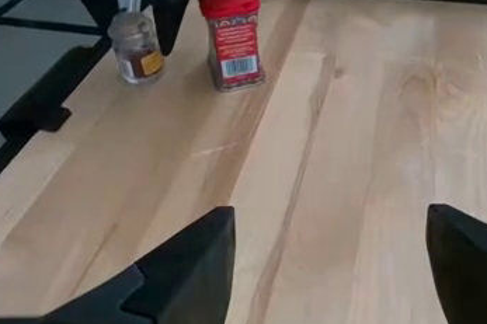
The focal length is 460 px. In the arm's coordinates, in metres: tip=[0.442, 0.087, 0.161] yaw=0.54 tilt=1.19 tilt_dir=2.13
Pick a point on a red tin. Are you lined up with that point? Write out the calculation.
Red tin: pixel (232, 31)
Where the gripper would land, going straight down: below the picture
Offset right in the picture ≈ -0.060 m
Offset up in the picture ≈ 0.268 m
Picture right, in the arm's axes = (cos(yaw), sin(yaw)) = (cos(0.54), sin(0.54)) = (0.858, 0.514)
Picture up, in the arm's axes = (-sin(yaw), cos(yaw)) = (-0.514, 0.858)
Move = offset right · picture right + offset up · picture up = -0.060 · (0.858, 0.514) + 0.268 · (-0.514, 0.858) = (-0.189, 0.199) m
Target = tip + move = (0.442, 0.087) + (-0.189, 0.199) = (0.253, 0.286) m
Length of the move = √((-0.189)² + 0.199²) = 0.274 m
Lined up (within 0.02 m)? 0.274 ≥ 0.02, so no
